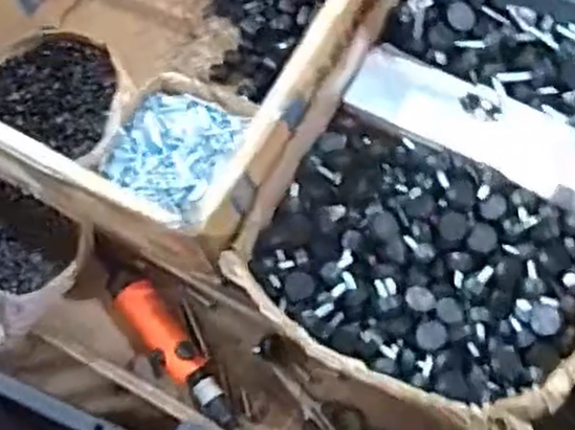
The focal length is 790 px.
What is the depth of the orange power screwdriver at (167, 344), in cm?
81.9
